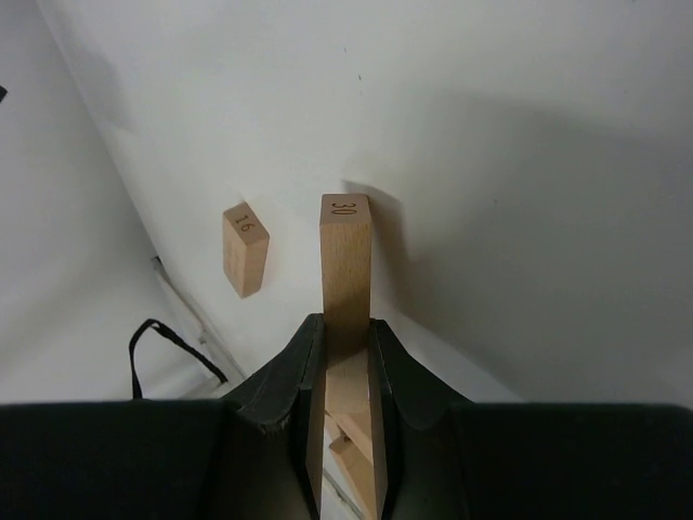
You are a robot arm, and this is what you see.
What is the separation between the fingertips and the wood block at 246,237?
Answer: Estimated at 9.7 centimeters.
